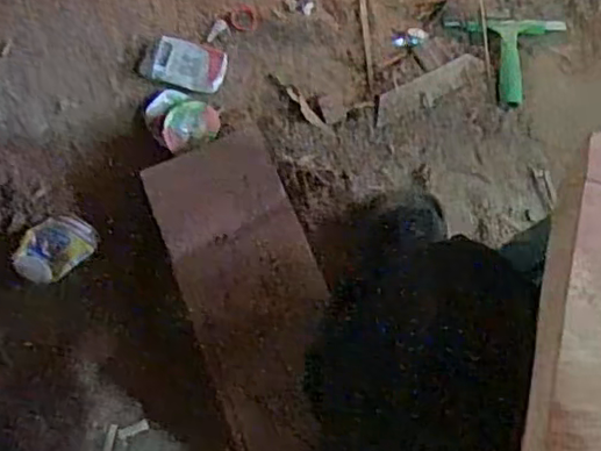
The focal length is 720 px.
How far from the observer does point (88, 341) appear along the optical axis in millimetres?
814

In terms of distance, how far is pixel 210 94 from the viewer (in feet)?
2.956

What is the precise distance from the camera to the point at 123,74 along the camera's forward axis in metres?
0.933

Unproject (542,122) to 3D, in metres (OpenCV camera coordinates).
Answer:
(0.295, -0.126, 0.874)

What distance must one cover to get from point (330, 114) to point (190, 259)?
0.257 meters

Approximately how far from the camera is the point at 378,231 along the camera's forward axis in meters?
0.834

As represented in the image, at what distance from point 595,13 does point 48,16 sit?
722 mm

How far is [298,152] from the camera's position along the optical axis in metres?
0.843

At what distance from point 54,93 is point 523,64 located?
59.1cm

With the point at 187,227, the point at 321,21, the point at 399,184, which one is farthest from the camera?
the point at 321,21

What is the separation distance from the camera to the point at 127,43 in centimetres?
94.2

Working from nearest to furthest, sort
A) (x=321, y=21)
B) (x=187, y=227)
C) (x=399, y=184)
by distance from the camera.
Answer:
(x=187, y=227)
(x=399, y=184)
(x=321, y=21)

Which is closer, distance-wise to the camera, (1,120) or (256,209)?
(256,209)

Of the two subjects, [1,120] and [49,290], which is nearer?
[49,290]

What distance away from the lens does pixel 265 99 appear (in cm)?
90.9

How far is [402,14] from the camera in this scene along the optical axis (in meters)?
0.936

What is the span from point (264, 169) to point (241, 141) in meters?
0.043

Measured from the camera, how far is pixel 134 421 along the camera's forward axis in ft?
2.557

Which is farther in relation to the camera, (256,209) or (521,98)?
(521,98)

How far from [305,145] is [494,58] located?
270mm

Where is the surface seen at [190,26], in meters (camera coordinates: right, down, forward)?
(-0.142, -0.257, 0.939)

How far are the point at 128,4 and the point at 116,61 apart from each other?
0.086m

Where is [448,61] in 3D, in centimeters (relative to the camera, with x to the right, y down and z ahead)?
(18.5, -20.6, 90.0)
